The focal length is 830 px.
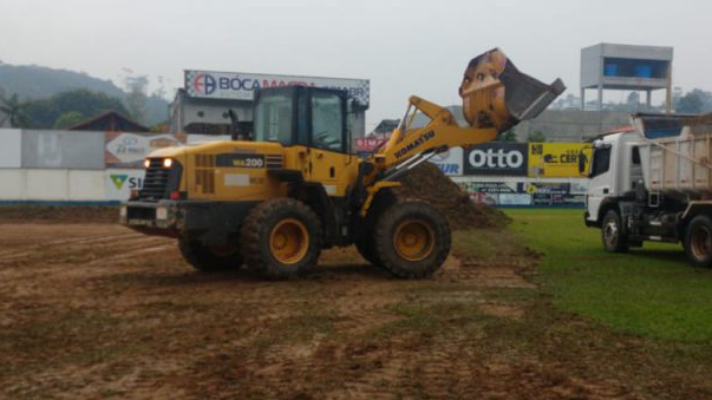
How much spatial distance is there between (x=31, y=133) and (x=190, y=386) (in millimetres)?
36402

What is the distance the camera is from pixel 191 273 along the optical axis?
14.4 metres

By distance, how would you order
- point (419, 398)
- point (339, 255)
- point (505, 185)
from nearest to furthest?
point (419, 398)
point (339, 255)
point (505, 185)

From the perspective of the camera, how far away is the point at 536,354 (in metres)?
7.50

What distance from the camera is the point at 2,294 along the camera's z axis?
38.3 ft

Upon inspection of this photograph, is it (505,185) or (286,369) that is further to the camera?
(505,185)

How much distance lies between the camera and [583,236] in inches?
948

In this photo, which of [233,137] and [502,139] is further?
[502,139]

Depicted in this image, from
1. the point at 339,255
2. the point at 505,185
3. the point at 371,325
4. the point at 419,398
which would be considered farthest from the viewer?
the point at 505,185

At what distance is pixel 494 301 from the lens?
35.7 feet

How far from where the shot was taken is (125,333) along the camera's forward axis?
8.76 m

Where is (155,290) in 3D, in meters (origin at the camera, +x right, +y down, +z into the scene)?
(-2.83, 1.29, 12.08)

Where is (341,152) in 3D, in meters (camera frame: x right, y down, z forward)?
(-0.22, -0.75, 13.49)

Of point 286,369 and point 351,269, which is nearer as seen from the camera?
point 286,369

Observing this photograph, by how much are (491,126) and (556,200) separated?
3334 cm

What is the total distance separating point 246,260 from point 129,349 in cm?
464

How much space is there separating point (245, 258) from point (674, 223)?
358 inches

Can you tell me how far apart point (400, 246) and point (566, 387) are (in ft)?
24.7

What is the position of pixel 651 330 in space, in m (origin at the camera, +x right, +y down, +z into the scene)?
(3.11, 1.38, 8.52)

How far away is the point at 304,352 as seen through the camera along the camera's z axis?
774cm

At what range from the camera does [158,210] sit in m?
12.3

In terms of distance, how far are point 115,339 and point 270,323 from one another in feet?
5.41

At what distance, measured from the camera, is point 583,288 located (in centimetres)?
1211
